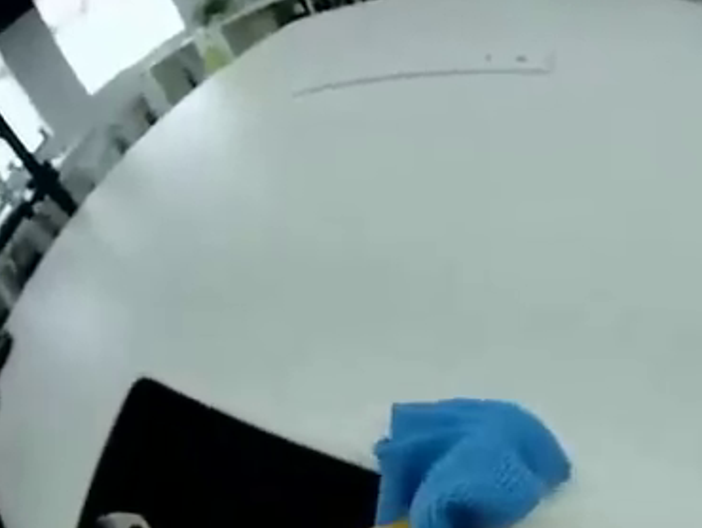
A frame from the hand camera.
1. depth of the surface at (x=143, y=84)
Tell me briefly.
Approximately 391.2cm.
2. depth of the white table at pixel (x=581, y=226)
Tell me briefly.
Approximately 18.7cm.
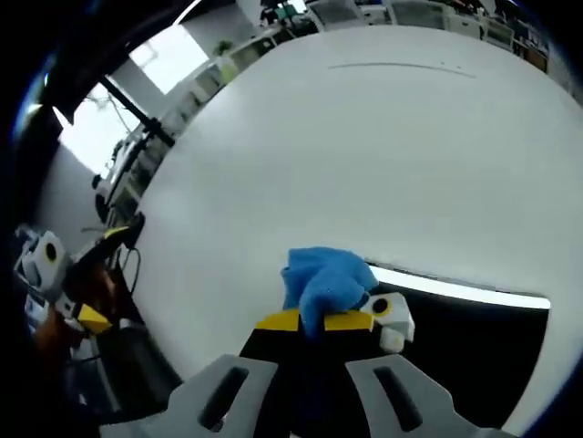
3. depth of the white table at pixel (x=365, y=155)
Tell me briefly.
Approximately 17.6cm.
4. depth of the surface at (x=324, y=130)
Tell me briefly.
Approximately 21.4cm.
